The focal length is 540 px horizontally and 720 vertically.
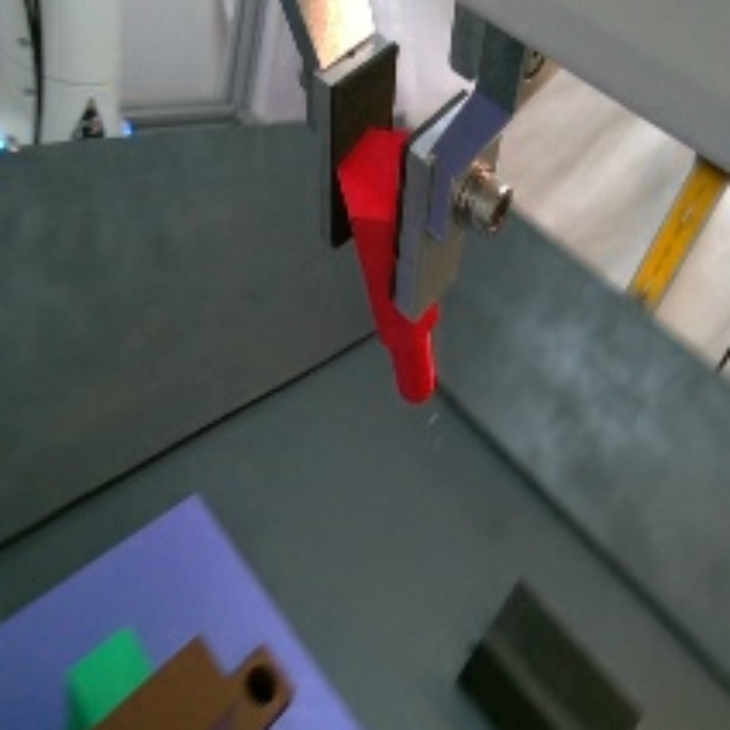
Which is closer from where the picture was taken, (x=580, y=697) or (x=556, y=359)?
(x=580, y=697)

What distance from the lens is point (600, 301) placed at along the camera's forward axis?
2.141 feet

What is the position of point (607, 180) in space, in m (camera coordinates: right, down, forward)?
(0.312, -0.178, 0.695)

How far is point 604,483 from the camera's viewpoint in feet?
1.972

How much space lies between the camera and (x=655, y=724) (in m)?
0.480

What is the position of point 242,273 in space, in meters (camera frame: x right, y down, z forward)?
(-0.123, -0.069, 0.541)

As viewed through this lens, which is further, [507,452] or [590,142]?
[590,142]

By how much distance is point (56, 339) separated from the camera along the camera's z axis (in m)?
0.405

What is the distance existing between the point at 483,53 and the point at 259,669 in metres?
0.308

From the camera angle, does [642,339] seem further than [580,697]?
Yes

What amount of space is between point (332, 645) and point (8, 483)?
255mm

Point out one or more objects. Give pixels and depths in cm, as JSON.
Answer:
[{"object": "fixture", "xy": [559, 680], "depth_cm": 45.3}, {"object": "board", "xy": [25, 655], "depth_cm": 29.3}]

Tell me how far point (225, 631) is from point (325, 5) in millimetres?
303

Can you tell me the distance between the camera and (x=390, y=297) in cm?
13.1

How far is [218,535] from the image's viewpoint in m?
0.381

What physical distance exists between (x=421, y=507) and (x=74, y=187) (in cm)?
37.9

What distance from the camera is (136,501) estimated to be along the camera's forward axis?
439mm

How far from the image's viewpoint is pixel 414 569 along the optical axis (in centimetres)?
49.5
